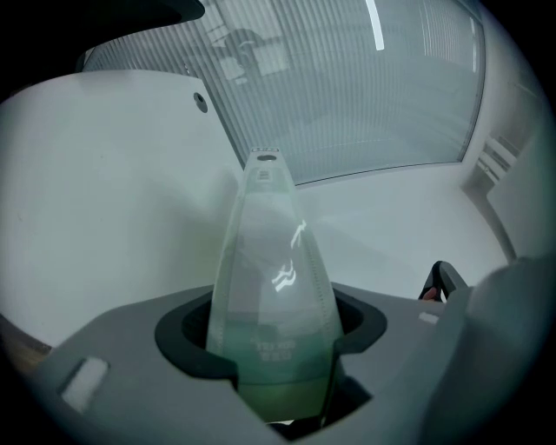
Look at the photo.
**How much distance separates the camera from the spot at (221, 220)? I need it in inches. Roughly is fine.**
Roughly 13 inches

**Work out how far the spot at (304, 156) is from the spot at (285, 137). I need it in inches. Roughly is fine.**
Roughly 5 inches

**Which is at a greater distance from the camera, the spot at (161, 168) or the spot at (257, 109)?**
The spot at (257, 109)

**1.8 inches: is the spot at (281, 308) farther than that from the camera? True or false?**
True

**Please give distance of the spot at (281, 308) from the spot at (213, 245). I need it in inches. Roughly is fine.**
Roughly 10 inches

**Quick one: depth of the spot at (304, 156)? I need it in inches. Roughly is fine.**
Roughly 20 inches

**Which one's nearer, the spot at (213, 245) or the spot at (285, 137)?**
The spot at (213, 245)

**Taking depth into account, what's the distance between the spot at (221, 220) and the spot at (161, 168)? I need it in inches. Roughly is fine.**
Roughly 7 inches

